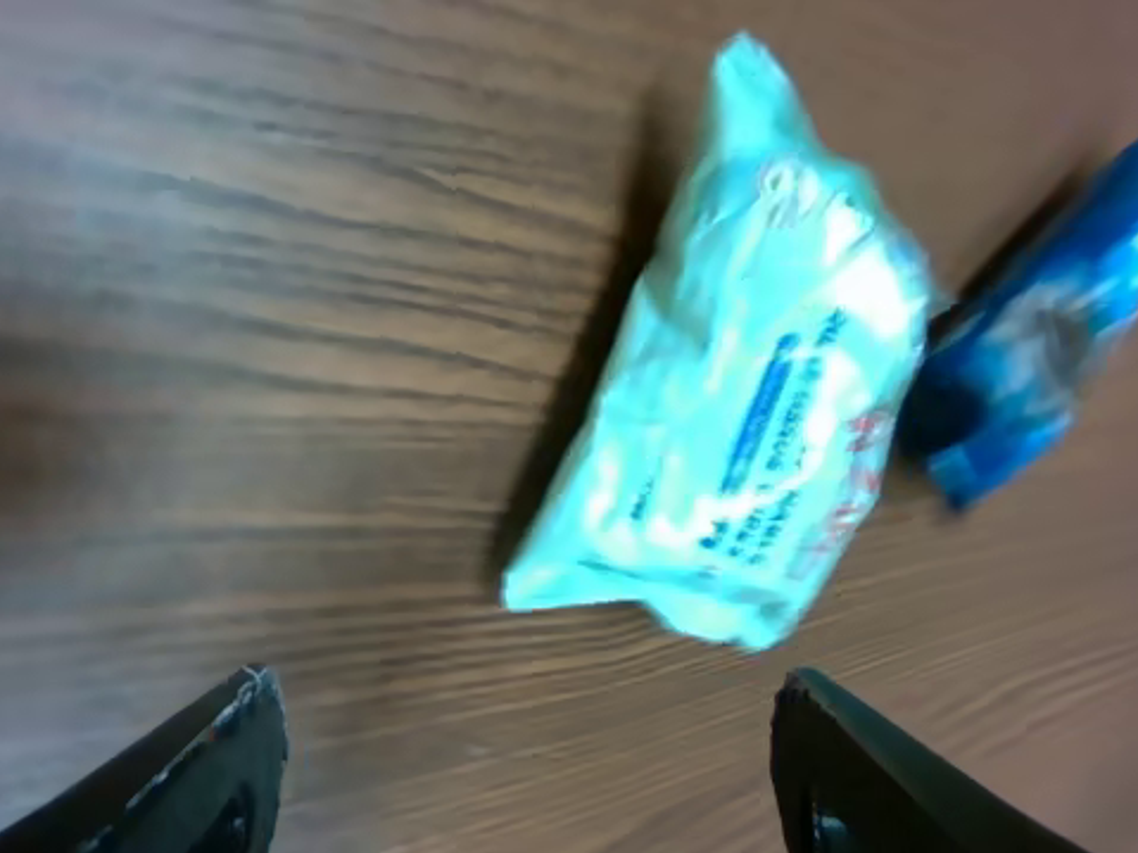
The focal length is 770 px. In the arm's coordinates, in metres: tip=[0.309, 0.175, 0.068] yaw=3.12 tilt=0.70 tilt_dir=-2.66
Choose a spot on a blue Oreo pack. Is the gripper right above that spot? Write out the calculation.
Blue Oreo pack: at (1067, 321)
Spot straight below the gripper: (302, 560)
Gap right in the picture ≈ 0.239 m
Gap up in the picture ≈ 0.052 m
Picture right, in the arm's axes = (cos(yaw), sin(yaw)) = (cos(3.12), sin(3.12)) = (-1.000, 0.022)
Picture up, in the arm's axes = (-sin(yaw), cos(yaw)) = (-0.022, -1.000)
Move = gap right × picture right + gap up × picture up = 0.239 × (-1.000, 0.022) + 0.052 × (-0.022, -1.000) = (-0.240, -0.047) m
New position = tip + move = (0.309, 0.175) + (-0.240, -0.047) = (0.069, 0.128) m
Distance to move = √((-0.240)² + (-0.047)²) = 0.245 m
Lined up (within 0.02 m)? 0.245 ≥ 0.02, so no
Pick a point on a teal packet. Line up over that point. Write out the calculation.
Teal packet: at (735, 452)
Spot straight below the gripper: (302, 560)
Gap right in the picture ≈ 0.081 m
Gap up in the picture ≈ 0.021 m
Picture right, in the arm's axes = (cos(yaw), sin(yaw)) = (cos(3.12), sin(3.12)) = (-1.000, 0.022)
Picture up, in the arm's axes = (-sin(yaw), cos(yaw)) = (-0.022, -1.000)
Move = gap right × picture right + gap up × picture up = 0.081 × (-1.000, 0.022) + 0.021 × (-0.022, -1.000) = (-0.081, -0.019) m
New position = tip + move = (0.309, 0.175) + (-0.081, -0.019) = (0.228, 0.156) m
Distance to move = √((-0.081)² + (-0.019)²) = 0.083 m
Already lined up (within 0.02 m)? 0.083 ≥ 0.02, so no
